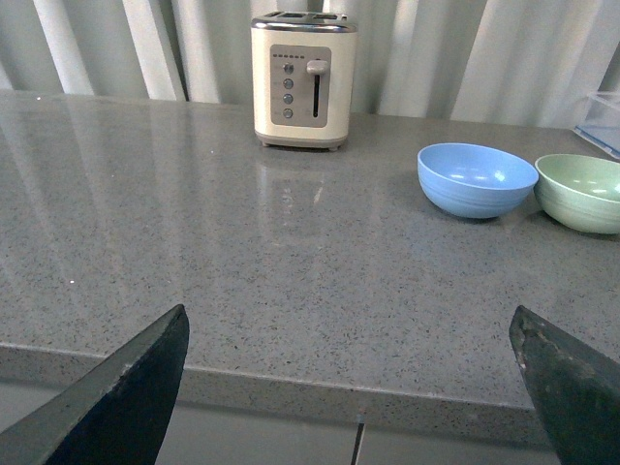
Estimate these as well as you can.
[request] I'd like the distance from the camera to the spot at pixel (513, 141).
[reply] The spot at pixel (513, 141) sits about 70.3 cm away.
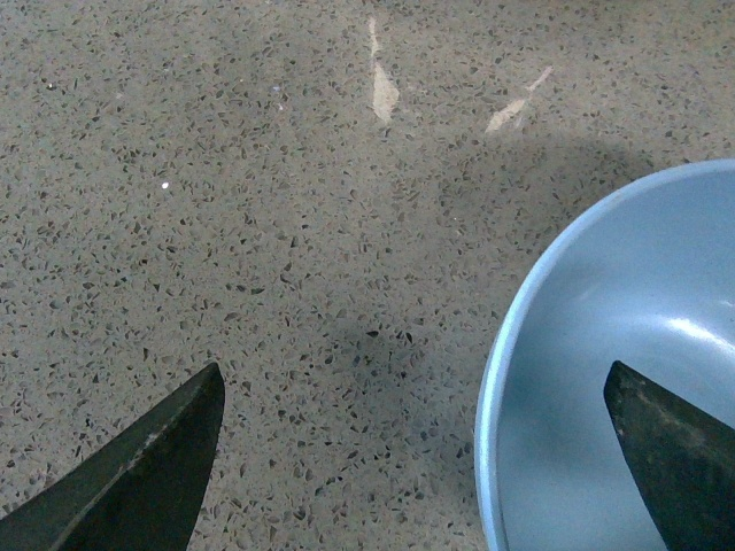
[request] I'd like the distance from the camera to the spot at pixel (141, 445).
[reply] The spot at pixel (141, 445) sits about 7.2 cm away.
